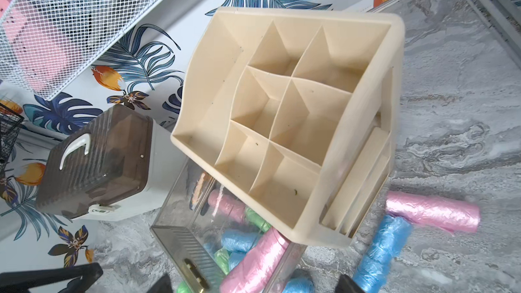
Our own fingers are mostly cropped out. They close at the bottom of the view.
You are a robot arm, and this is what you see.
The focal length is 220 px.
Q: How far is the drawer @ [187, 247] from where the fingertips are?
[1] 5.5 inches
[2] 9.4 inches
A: [2] 9.4 inches
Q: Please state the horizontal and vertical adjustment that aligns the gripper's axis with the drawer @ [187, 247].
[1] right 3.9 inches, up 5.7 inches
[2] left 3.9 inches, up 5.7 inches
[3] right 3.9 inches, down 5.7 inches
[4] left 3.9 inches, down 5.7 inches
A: [4] left 3.9 inches, down 5.7 inches
